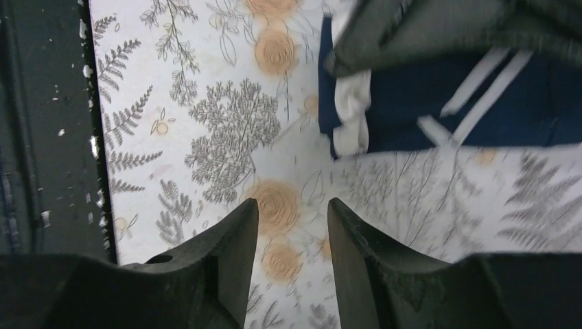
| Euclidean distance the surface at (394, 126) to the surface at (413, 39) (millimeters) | 63 |
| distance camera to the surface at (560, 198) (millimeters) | 227 |
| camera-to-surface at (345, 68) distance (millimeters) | 175 |
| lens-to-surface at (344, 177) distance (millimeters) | 211 |
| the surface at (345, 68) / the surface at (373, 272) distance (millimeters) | 138 |
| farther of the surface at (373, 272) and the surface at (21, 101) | surface at (21, 101) |
